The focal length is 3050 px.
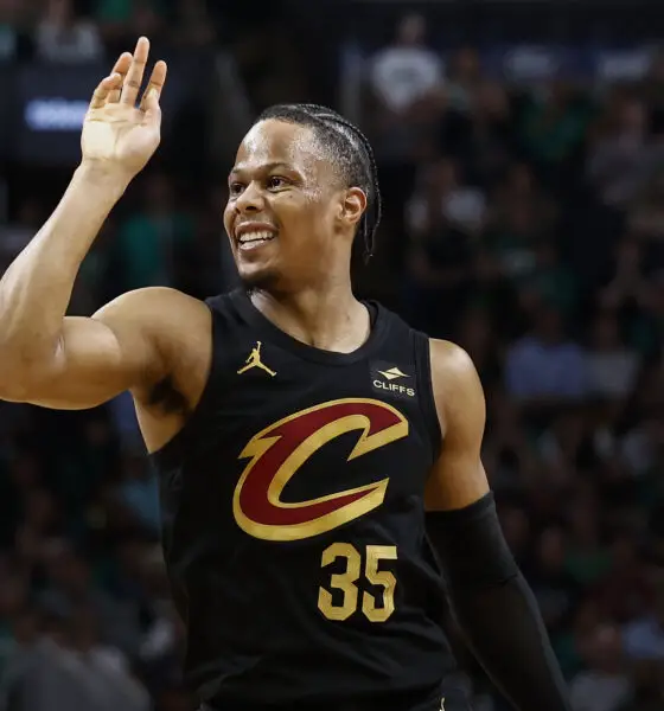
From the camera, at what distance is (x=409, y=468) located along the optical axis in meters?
6.27

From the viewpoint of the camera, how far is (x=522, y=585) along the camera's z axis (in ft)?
22.3

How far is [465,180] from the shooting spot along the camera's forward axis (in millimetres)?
18672

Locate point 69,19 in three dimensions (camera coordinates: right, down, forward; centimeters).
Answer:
(-157, -201, 1823)

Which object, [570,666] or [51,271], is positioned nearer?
[51,271]

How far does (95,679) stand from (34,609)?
0.73 m

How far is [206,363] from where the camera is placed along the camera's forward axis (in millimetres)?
6102

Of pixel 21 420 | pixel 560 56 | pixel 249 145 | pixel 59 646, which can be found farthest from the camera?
pixel 560 56

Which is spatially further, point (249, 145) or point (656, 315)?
point (656, 315)

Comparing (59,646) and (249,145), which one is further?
(59,646)

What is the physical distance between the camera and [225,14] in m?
21.1

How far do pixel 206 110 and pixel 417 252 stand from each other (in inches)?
58.1

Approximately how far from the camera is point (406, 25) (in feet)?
65.7

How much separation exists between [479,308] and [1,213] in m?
2.98

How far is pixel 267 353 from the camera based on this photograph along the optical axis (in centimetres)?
621

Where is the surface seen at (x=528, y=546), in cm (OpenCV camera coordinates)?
(100, 98, 1555)

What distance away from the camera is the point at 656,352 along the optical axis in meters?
17.1

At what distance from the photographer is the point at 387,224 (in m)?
18.5

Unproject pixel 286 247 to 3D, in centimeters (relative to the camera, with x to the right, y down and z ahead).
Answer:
(-9, -23, 633)

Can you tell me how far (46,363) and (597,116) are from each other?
14.2 metres

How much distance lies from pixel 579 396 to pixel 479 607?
10419 mm

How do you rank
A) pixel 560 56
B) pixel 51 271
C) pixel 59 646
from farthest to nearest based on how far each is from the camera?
pixel 560 56 → pixel 59 646 → pixel 51 271

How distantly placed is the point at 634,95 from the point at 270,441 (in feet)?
45.0
